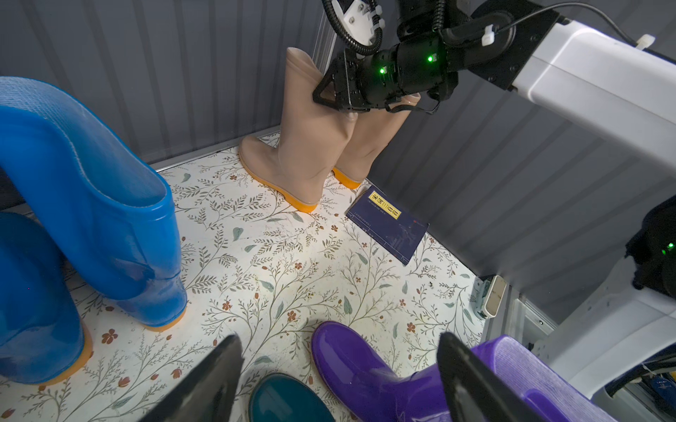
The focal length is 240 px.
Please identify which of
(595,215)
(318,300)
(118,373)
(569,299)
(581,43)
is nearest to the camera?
(581,43)

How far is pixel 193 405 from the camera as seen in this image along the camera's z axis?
0.213 feet

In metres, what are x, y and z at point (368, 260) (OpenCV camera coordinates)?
(0.070, 0.105, 0.530)

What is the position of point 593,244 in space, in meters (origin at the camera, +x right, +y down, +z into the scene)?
(0.530, 0.067, 0.489)

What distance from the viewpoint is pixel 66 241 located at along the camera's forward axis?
9.13 inches

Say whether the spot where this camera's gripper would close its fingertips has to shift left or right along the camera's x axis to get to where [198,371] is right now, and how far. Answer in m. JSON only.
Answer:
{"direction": "left", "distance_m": 0.043}

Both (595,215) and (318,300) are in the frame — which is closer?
(318,300)

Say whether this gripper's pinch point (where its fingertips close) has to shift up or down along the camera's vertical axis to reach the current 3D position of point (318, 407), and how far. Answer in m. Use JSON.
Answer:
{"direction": "down", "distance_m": 0.193}

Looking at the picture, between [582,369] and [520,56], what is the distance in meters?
0.350

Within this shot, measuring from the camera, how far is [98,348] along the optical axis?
0.992 ft

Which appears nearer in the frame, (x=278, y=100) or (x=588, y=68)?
(x=588, y=68)

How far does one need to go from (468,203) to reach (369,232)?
0.271 meters

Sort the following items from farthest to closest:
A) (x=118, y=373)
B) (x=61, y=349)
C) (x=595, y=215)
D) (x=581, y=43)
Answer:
(x=595, y=215) → (x=118, y=373) → (x=61, y=349) → (x=581, y=43)

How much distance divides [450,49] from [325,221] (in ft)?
1.285

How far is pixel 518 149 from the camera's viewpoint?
0.499 m

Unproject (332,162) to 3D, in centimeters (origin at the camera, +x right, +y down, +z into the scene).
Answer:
(-1.0, -8.5, 45.1)

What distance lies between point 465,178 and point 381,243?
0.261 m

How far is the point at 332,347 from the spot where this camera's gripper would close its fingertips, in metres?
0.303

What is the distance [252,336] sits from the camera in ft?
1.210

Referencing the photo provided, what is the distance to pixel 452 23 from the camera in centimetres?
24.0

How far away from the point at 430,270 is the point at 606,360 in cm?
31.5

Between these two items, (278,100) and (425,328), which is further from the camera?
(278,100)

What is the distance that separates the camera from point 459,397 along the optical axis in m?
0.080

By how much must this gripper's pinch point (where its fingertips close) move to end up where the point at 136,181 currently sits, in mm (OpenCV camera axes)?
(-143, -69, 73)

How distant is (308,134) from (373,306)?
1.086 feet

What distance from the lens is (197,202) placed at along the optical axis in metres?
0.473

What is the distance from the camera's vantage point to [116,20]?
0.339 m
